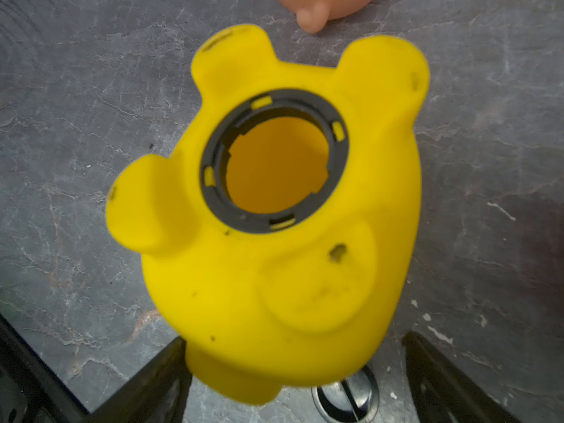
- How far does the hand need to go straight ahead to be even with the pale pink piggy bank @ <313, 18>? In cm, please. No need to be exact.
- 12 centimeters
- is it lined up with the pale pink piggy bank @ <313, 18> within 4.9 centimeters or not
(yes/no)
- no
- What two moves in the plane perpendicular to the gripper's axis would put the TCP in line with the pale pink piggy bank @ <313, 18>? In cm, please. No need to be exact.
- right 1 centimeter; up 12 centimeters
